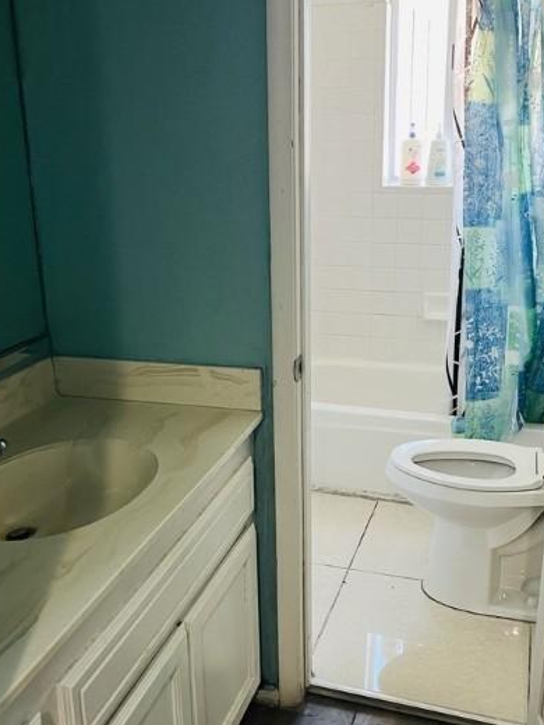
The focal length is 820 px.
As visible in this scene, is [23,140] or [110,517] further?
[23,140]

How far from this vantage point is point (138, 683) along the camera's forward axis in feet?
4.38

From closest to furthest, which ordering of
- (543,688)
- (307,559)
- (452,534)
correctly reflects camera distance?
(543,688) → (307,559) → (452,534)

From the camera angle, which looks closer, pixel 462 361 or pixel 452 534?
pixel 452 534

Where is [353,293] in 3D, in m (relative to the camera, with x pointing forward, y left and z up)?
(3.76, -0.38, 0.32)

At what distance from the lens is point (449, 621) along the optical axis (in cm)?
243

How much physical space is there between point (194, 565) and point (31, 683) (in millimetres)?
531

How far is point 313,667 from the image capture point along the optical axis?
7.24 ft

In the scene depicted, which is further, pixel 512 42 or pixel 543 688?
pixel 512 42

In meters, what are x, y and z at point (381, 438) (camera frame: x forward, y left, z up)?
(3.20, -0.43, -0.30)

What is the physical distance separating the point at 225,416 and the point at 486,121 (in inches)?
73.6

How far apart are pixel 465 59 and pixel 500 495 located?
1770mm

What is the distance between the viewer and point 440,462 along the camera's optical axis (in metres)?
2.71

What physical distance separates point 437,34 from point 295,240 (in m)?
2.20

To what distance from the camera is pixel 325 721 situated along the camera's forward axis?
2009mm

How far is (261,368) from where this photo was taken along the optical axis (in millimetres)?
1842

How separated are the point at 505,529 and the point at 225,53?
5.11 ft

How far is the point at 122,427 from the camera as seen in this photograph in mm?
1784

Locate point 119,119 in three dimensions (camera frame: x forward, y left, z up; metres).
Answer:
(1.77, 0.32, 0.52)

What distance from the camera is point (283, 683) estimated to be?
6.70ft

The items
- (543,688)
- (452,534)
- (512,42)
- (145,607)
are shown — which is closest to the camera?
(145,607)

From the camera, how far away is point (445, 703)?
2.06 m

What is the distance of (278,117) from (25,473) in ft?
2.89
